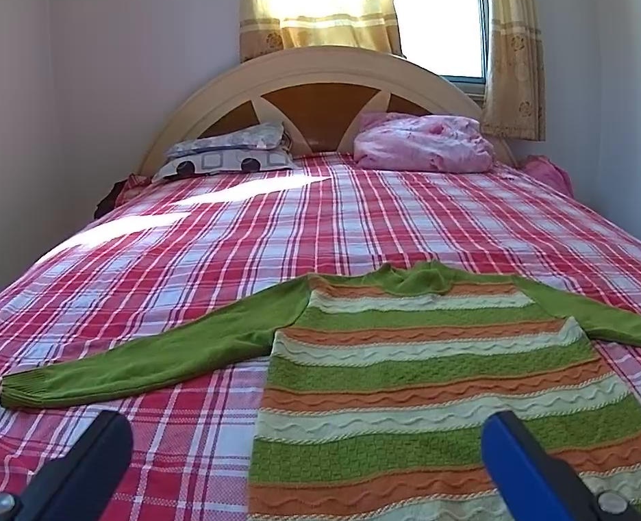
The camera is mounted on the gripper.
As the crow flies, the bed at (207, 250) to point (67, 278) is 28.4 cm.
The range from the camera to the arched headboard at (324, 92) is 175.9 cm.
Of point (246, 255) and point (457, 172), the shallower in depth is point (246, 255).
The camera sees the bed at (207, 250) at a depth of 78.7 cm.
